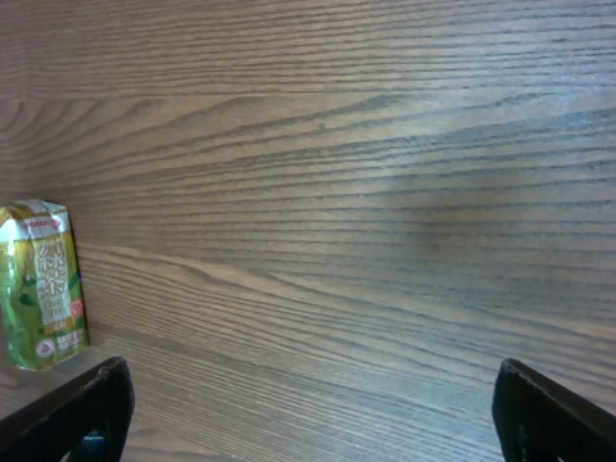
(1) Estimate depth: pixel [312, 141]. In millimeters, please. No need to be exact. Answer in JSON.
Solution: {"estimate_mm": 266}
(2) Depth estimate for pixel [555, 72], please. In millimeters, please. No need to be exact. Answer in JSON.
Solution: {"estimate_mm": 208}
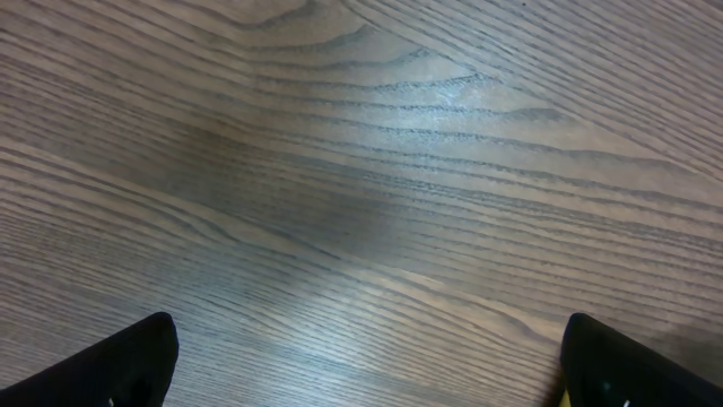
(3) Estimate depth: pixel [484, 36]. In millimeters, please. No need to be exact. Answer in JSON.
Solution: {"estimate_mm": 197}
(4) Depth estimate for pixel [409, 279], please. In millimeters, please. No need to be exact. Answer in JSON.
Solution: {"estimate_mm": 228}
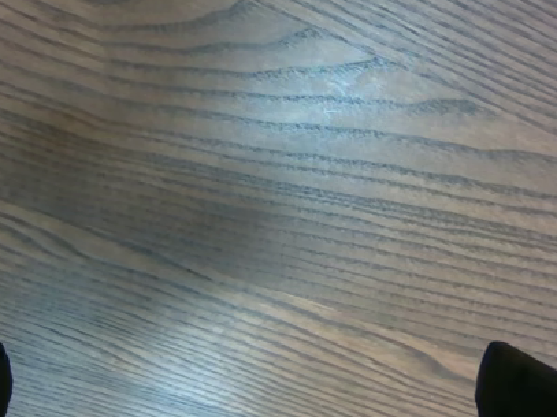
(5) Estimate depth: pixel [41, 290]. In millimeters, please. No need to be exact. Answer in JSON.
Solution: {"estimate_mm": 204}
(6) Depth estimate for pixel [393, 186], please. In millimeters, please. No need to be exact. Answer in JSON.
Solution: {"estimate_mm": 225}
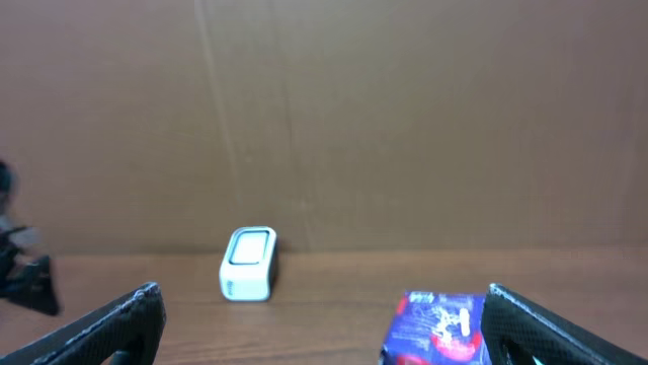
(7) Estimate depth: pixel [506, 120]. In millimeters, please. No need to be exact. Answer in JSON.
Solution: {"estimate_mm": 570}
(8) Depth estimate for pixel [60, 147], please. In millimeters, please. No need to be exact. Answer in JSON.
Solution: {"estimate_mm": 748}
